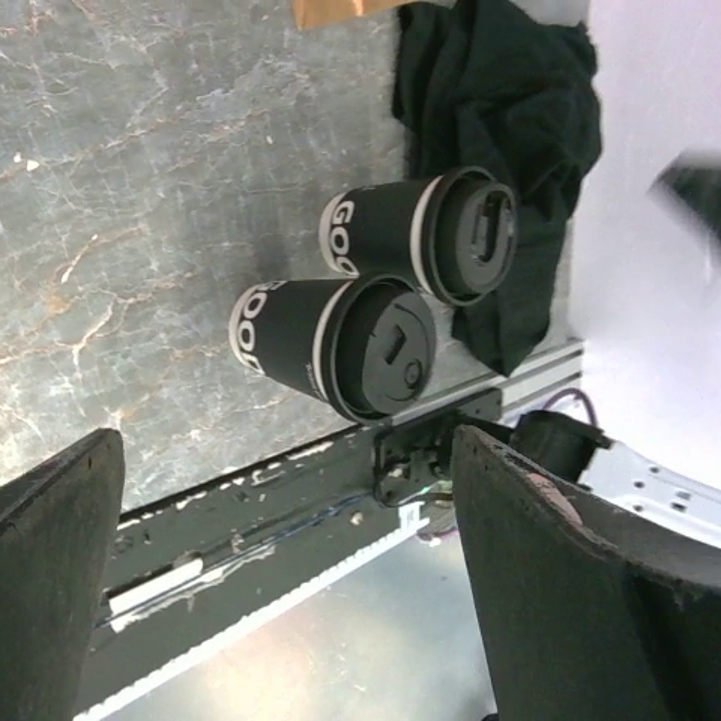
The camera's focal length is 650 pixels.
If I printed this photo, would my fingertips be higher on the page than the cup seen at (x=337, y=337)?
No.
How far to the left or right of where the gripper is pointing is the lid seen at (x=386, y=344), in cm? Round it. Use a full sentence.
The lateral offset of the lid seen at (x=386, y=344) from the gripper fingertips is 5 cm to the right.
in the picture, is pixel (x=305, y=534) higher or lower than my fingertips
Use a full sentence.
In the picture, pixel (x=305, y=534) appears lower than the fingertips.
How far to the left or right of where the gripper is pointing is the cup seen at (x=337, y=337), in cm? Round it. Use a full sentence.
The lateral offset of the cup seen at (x=337, y=337) from the gripper fingertips is 3 cm to the right.
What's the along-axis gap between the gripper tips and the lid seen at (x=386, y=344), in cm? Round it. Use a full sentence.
The fingertips would come level with the lid seen at (x=386, y=344) after a forward move of 15 cm.
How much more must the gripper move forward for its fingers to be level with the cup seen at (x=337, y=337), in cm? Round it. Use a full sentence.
Counting only the direction the gripper points, the cup seen at (x=337, y=337) is ahead of the jaw tips by 15 cm.
